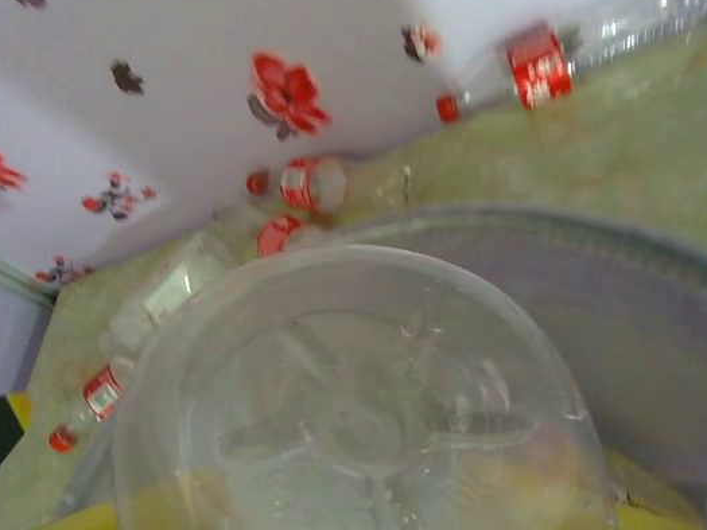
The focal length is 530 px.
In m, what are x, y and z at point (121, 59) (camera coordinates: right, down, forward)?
(-0.246, -0.218, 0.554)

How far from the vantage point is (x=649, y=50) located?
512 millimetres

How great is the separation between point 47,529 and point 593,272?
14.5 centimetres

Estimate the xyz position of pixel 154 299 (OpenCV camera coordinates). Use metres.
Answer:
(-0.238, 0.041, 0.618)

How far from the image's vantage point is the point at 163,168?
679 millimetres

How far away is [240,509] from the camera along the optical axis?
7.9 cm

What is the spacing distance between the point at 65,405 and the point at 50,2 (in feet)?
1.657

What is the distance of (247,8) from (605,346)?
1.540 feet

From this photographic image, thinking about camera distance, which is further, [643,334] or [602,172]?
[602,172]

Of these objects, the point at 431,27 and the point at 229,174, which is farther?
the point at 229,174

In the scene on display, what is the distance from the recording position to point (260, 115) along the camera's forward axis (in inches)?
24.11

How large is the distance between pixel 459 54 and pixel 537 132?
11.5 cm

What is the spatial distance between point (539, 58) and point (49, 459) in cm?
74.5

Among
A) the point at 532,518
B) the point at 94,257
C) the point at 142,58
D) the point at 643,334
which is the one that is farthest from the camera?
the point at 94,257

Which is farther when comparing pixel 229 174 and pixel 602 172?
pixel 229 174

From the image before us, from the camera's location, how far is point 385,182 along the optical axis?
0.602m

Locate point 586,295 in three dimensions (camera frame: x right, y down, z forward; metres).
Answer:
(0.073, 0.010, 0.166)

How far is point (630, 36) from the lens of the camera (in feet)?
1.677

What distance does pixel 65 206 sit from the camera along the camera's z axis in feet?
2.418

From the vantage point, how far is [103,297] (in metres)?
0.793

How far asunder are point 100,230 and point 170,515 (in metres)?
0.800

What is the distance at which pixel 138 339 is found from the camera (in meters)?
0.631

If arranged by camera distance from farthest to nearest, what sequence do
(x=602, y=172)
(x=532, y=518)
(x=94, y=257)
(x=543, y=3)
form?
(x=94, y=257), (x=543, y=3), (x=602, y=172), (x=532, y=518)
